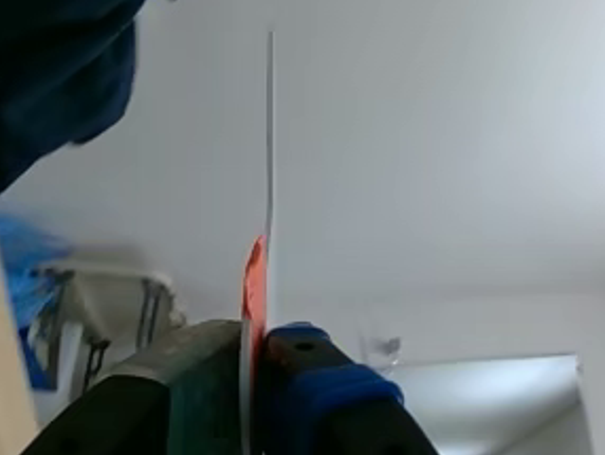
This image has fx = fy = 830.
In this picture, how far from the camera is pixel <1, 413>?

0.554 meters.

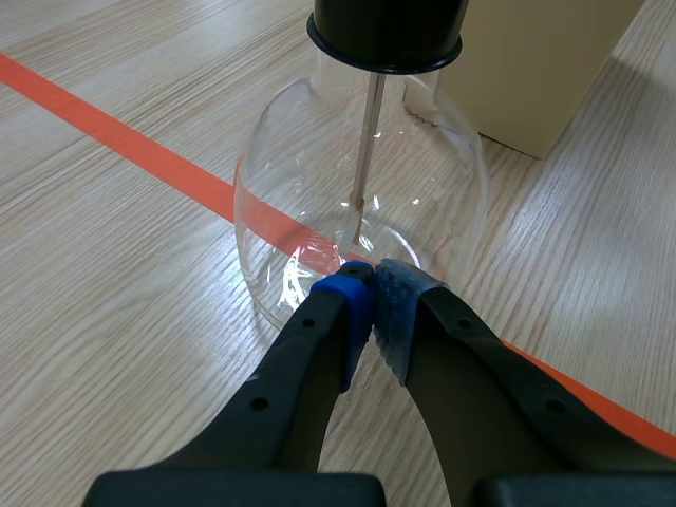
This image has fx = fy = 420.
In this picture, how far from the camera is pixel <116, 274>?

0.193 meters.

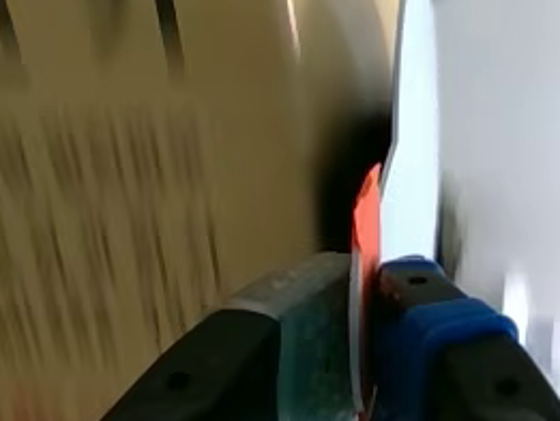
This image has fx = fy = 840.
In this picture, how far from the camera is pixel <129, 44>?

0.144 meters.

